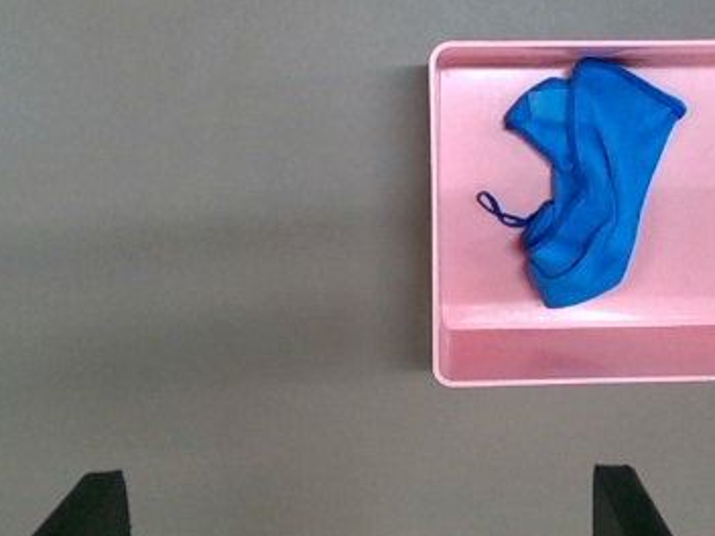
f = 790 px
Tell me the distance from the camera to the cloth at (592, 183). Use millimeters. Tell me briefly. The depth is 589 mm.
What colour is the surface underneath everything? Grey
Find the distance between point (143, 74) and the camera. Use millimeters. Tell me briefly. The camera is 630 mm from point (143, 74).
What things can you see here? A blue cloth item with a small loop lies in a pink tray on a grey surface, with two dark gripper fingers at the bottom edge.
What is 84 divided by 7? 12
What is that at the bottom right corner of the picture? A dark gripper finger
